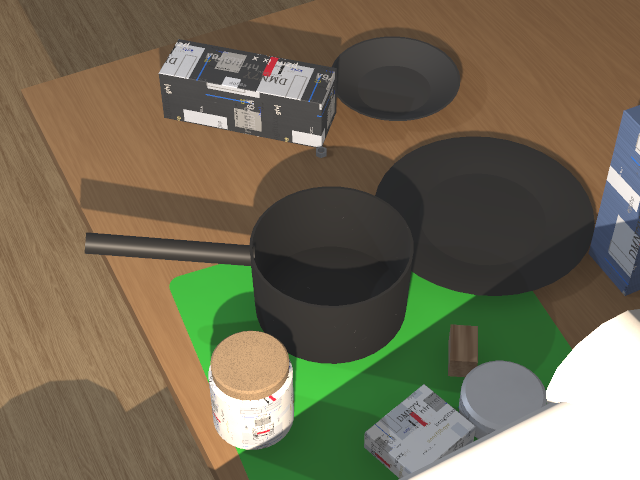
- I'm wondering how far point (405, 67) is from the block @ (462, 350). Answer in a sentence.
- Measured in 3D, the distance from the block @ (462, 350) to point (405, 67) is 48 cm.
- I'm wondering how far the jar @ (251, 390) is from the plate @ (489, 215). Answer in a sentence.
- Measured in 3D, the distance from the plate @ (489, 215) to the jar @ (251, 390) is 42 cm.
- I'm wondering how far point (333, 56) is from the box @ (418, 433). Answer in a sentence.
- Measured in 3D, the distance from the box @ (418, 433) to point (333, 56) is 62 cm.
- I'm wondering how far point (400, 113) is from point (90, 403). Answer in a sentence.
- Measured in 3D, the distance from point (90, 403) to point (400, 113) is 82 cm.
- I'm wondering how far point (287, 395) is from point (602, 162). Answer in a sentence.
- Measured in 3D, the distance from point (602, 162) to point (287, 395) is 55 cm.
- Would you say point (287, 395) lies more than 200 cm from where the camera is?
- nope
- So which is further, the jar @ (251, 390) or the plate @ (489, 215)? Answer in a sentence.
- Of the jar @ (251, 390) and the plate @ (489, 215), the more distant from the viewpoint is the plate.
